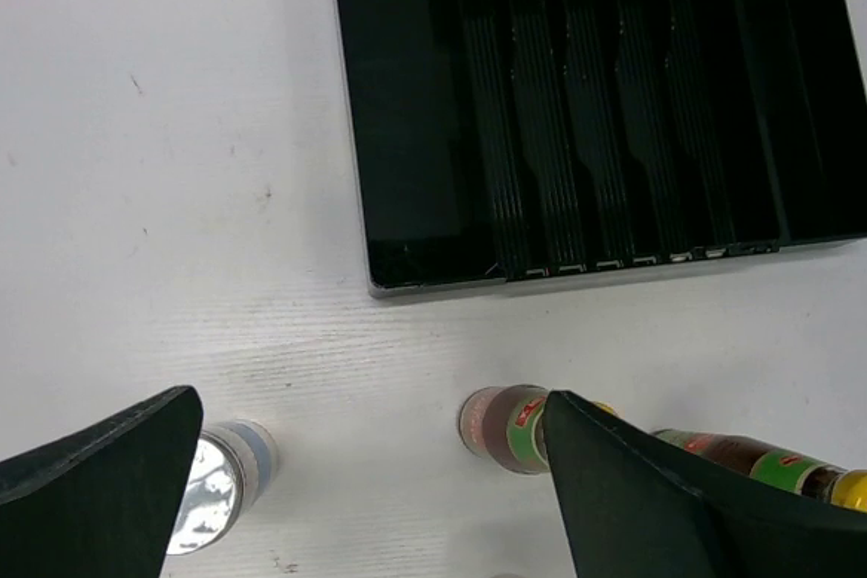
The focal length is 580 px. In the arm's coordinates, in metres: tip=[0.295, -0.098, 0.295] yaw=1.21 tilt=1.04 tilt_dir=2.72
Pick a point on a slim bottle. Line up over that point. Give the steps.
Slim bottle: pixel (508, 425)
Where the gripper would land: (351, 413)
Error right in the picture ≈ 0.081 m
Error up in the picture ≈ -0.008 m
Picture right, in the arm's axes = (cos(yaw), sin(yaw)) = (cos(1.21), sin(1.21)) = (0.353, 0.936)
Picture up, in the arm's axes = (-sin(yaw), cos(yaw)) = (-0.936, 0.353)
Move = error right * picture right + error up * picture up = 0.081 * (0.353, 0.936) + (-0.008) * (-0.936, 0.353) = (0.036, 0.073) m
New position = tip + move = (0.295, -0.098) + (0.036, 0.073) = (0.331, -0.025) m
Length of the move = sqrt(0.036^2 + 0.073^2) = 0.081 m
Lined up before the move (within 0.02 m)? 0.081 >= 0.02, so no
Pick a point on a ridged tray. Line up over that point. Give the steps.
Ridged tray: pixel (591, 116)
Where the gripper would land: (351, 413)
Error right in the picture ≈ 0.185 m
Error up in the picture ≈ 0.231 m
Picture right, in the arm's axes = (cos(yaw), sin(yaw)) = (cos(1.21), sin(1.21)) = (0.353, 0.936)
Picture up, in the arm's axes = (-sin(yaw), cos(yaw)) = (-0.936, 0.353)
Move = error right * picture right + error up * picture up = 0.185 * (0.353, 0.936) + 0.231 * (-0.936, 0.353) = (-0.151, 0.255) m
New position = tip + move = (0.295, -0.098) + (-0.151, 0.255) = (0.144, 0.157) m
Length of the move = sqrt((-0.151)^2 + 0.255^2) = 0.296 m
Lined up before the move (within 0.02 m)? 0.296 >= 0.02, so no
